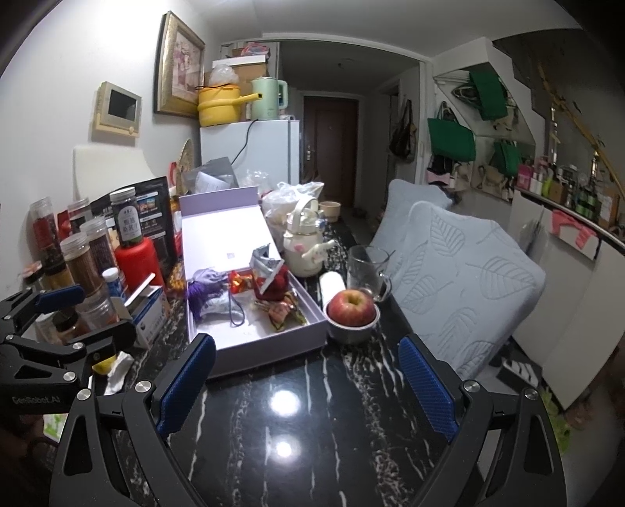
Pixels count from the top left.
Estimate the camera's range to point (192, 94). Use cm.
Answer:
I'd say 88.1 centimeters.
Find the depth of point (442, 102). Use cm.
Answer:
The camera is 146.8 centimeters from point (442, 102).
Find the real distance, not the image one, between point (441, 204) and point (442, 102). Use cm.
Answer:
I get 154.2 centimeters.
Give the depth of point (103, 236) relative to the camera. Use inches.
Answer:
12.6 inches from the camera.
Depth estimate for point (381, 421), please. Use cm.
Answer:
About 26.9 centimeters from the camera.
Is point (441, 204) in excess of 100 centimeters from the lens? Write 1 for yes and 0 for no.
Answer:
0
